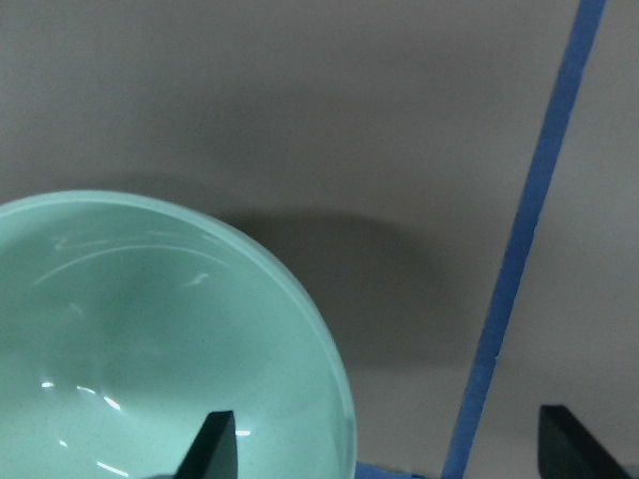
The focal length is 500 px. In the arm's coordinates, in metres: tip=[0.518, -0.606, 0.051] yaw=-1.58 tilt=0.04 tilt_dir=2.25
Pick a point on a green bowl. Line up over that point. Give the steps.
Green bowl: at (148, 319)
Going straight down, the gripper lands at: (379, 354)
Error right in the image ≈ -0.096 m
Error up in the image ≈ 0.020 m
Image right, in the arm's axes = (cos(yaw), sin(yaw)) = (cos(-1.58), sin(-1.58)) = (-0.009, -1.000)
Image up, in the arm's axes = (-sin(yaw), cos(yaw)) = (1.000, -0.009)
Move = error right × image right + error up × image up = -0.096 × (-0.009, -1.000) + 0.020 × (1.000, -0.009) = (0.021, 0.096) m
Goal = tip + move = (0.518, -0.606) + (0.021, 0.096) = (0.539, -0.510) m
Length of the move = √(0.021² + 0.096²) = 0.098 m
Lined up before the move (within 0.02 m)? 0.098 ≥ 0.02, so no
